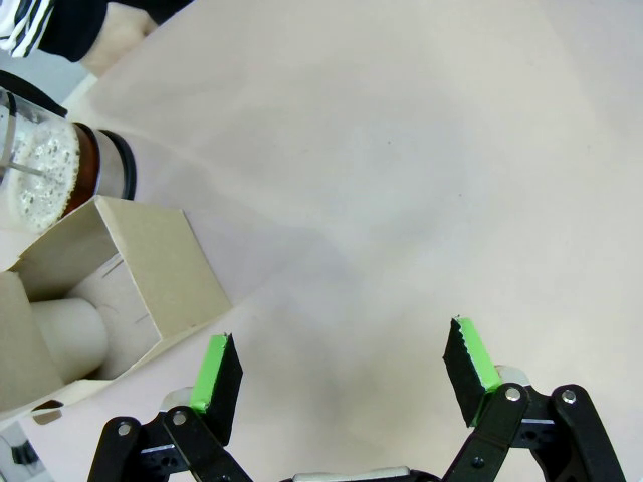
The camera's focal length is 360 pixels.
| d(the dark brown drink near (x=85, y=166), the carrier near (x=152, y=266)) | 9.1 centimetres |
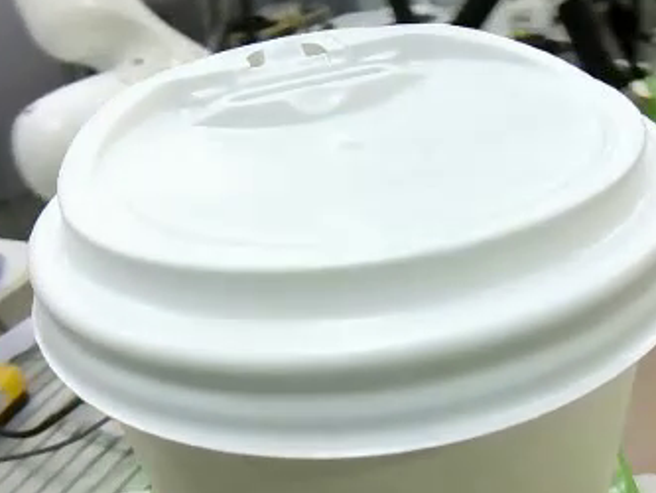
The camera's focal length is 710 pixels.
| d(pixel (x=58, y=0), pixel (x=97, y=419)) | 47.1 centimetres |
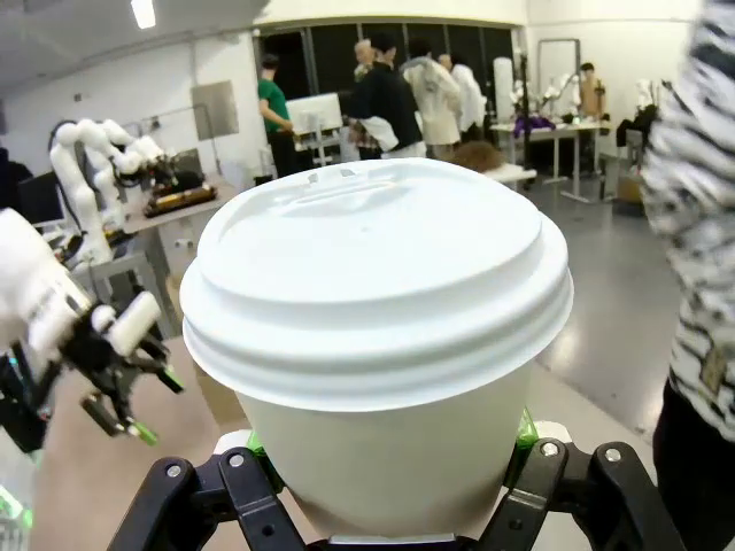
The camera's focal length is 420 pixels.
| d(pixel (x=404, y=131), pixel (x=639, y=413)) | 234.3 centimetres |
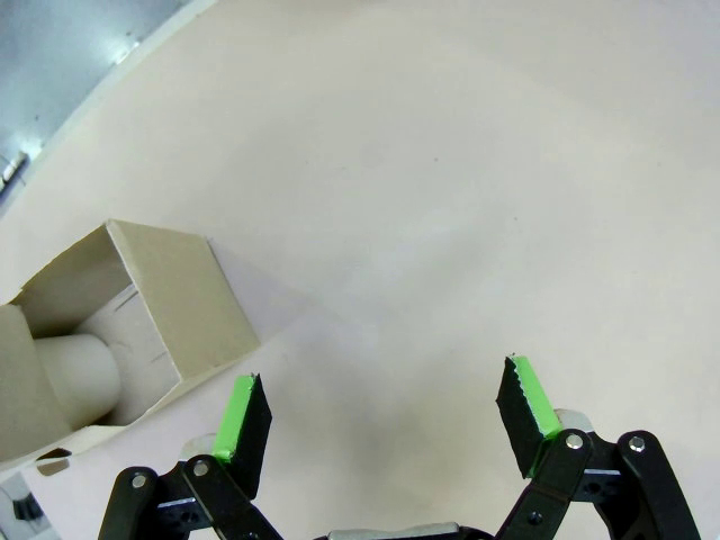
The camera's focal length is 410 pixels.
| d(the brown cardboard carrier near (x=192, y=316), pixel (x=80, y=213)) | 18.2 centimetres |
